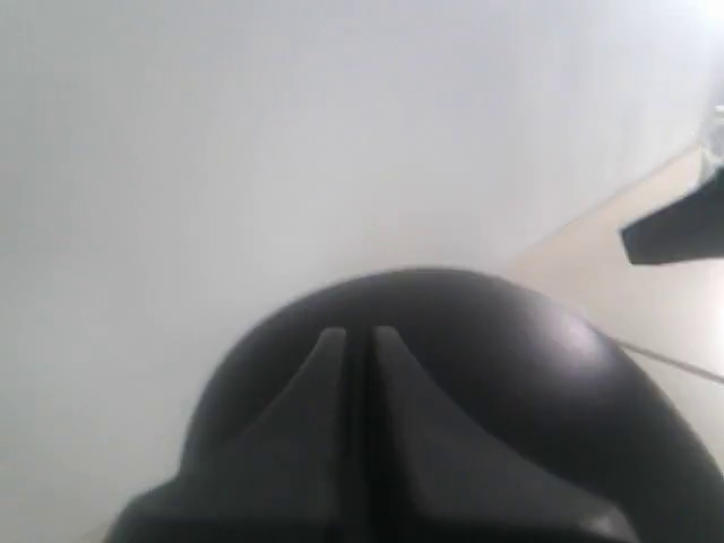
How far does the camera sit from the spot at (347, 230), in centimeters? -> Maybe 62.2 centimeters.
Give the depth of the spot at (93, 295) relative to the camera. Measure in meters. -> Maybe 0.466 meters.
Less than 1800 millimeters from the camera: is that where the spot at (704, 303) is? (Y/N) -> Y
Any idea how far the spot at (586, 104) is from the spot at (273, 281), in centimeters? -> Roughly 59.4 centimeters.
